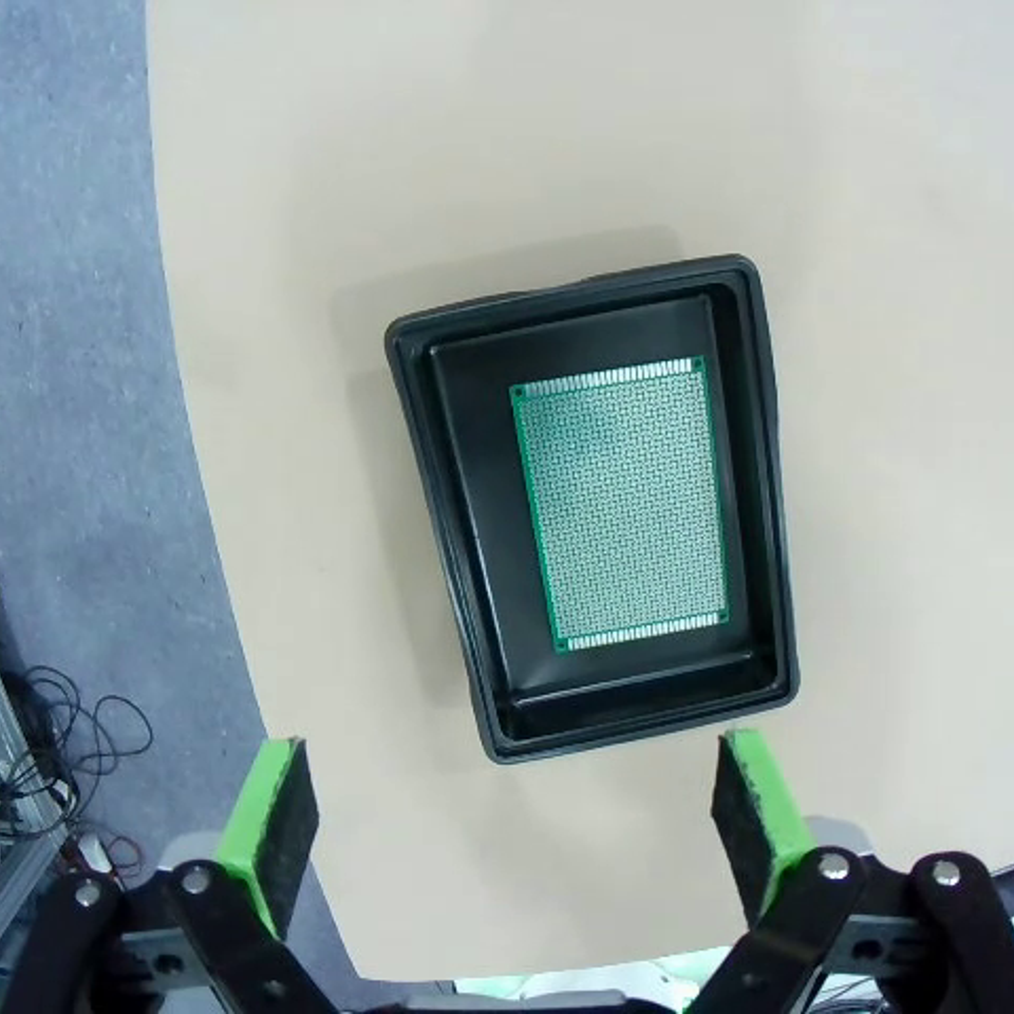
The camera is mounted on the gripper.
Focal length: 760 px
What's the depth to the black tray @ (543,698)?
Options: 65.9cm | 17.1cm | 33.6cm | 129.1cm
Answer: 33.6cm
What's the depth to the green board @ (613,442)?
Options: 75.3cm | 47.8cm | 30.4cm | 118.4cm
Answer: 30.4cm
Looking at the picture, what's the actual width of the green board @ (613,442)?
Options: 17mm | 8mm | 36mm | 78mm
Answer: 78mm
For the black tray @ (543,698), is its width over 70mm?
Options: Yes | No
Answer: Yes
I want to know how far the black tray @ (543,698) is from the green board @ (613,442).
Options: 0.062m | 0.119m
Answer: 0.119m
